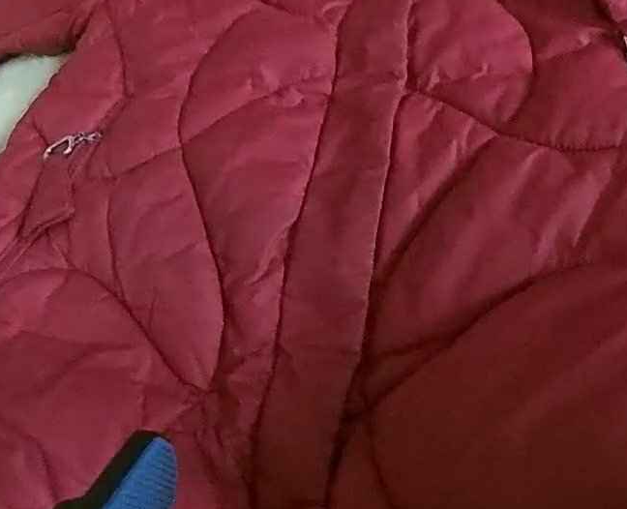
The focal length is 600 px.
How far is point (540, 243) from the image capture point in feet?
0.666

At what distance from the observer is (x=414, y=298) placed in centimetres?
21.8

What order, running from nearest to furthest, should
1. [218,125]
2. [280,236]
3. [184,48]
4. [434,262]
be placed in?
[434,262] < [280,236] < [218,125] < [184,48]

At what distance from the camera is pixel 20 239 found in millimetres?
318

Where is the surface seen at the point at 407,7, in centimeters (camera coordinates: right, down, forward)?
(4.6, -13.0, 29.4)

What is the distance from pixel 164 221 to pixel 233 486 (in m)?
0.129

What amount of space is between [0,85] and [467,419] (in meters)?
0.474

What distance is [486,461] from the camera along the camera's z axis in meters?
0.174

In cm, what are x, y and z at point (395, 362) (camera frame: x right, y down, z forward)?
(2.9, 3.9, 21.3)

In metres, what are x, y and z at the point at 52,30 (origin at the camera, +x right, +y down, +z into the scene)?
(-0.214, -0.177, 0.425)

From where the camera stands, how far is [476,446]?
17.8 centimetres

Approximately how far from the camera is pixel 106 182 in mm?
310

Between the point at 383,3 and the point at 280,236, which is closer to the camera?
the point at 280,236

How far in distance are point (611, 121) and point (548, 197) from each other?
0.153 feet

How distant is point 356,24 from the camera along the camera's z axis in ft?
0.990

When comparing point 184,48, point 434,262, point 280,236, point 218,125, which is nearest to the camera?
point 434,262

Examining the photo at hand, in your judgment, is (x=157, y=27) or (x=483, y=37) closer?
(x=483, y=37)

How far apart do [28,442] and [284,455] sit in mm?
115

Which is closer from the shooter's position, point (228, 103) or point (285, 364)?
point (285, 364)

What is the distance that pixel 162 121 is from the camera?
1.032ft

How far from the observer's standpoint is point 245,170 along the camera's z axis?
0.279m

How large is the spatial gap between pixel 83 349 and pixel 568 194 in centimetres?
22.3

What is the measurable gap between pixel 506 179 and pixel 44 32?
39.2 cm
